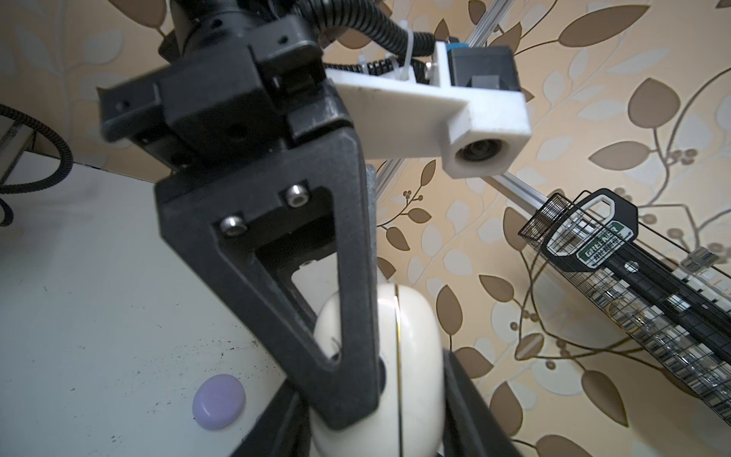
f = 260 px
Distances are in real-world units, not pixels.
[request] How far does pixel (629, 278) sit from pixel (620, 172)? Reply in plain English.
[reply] The 3D distance between pixel (620, 172) and pixel (629, 278) comes to 26.4 cm.
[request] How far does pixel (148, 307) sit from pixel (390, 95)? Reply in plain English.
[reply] The 3D distance between pixel (390, 95) and pixel (148, 307) comes to 38.9 cm.
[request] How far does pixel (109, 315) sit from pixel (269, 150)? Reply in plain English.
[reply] The 3D distance between pixel (269, 150) and pixel (109, 315) comes to 35.6 cm.
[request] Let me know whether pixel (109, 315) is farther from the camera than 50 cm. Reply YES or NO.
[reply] NO
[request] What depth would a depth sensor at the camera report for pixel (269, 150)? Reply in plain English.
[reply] The camera is separated from pixel (269, 150) by 8.3 cm.
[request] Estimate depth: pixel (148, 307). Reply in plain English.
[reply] From where the picture was taken, pixel (148, 307) is about 31.8 cm away.
